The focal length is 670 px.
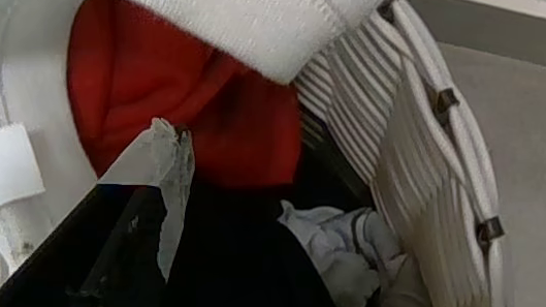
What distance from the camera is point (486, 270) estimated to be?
0.18 metres

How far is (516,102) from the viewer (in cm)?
54.4

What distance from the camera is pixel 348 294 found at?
0.25 meters

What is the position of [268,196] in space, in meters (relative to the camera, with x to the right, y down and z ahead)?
(0.000, 0.015, 0.249)

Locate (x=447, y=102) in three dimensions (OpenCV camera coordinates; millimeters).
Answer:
(50, -15, 187)

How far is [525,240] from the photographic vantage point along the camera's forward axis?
1.718ft

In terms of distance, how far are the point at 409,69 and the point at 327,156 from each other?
0.10m

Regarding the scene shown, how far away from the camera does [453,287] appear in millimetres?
201

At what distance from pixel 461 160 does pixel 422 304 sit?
0.07 metres

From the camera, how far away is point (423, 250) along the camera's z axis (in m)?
0.23

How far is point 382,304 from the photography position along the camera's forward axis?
0.792 feet

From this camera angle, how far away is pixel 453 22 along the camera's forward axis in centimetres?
52.1

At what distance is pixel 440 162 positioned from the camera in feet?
0.63

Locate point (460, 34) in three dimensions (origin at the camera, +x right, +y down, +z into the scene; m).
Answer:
(0.153, -0.097, 0.534)
